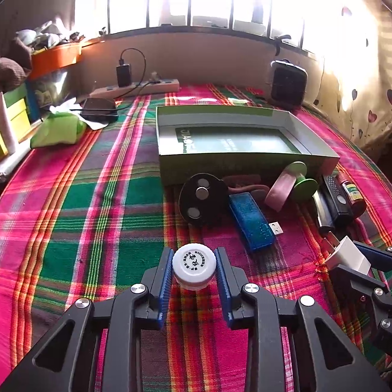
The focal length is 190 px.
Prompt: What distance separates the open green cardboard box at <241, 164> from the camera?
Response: approx. 0.178 meters

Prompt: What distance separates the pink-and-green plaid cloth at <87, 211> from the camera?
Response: approx. 0.157 meters

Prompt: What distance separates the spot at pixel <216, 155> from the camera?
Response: approx. 0.165 meters

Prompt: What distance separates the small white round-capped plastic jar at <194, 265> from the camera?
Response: approx. 0.100 meters

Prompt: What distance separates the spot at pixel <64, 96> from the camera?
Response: approx. 0.425 meters

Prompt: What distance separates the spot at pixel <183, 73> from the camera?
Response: approx. 0.534 meters

